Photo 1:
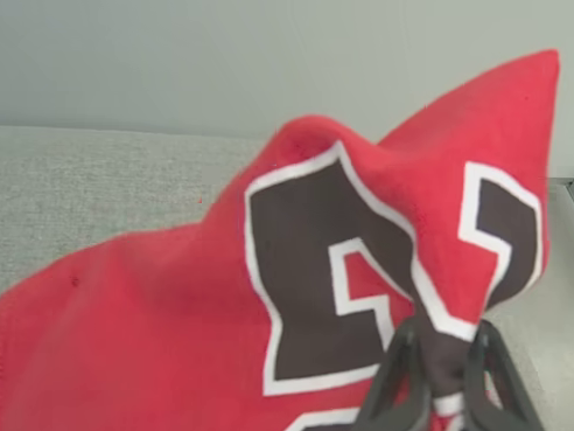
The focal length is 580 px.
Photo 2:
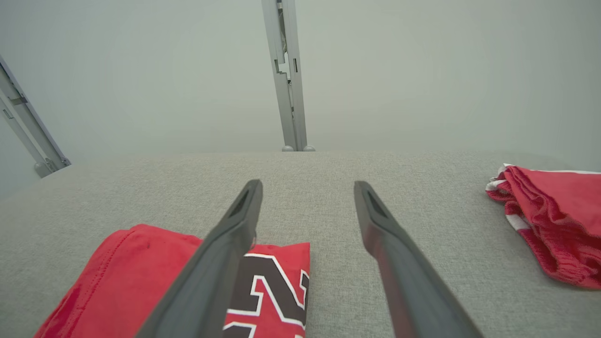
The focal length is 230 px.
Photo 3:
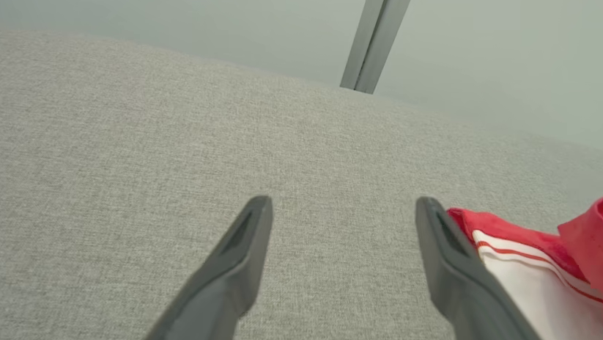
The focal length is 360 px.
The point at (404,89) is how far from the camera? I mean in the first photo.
27.8 inches, roughly.

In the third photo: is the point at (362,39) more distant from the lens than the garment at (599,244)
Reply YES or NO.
YES

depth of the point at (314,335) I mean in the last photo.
It's roughly 6.8 inches from the lens.

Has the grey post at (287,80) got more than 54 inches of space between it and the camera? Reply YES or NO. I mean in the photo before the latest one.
NO

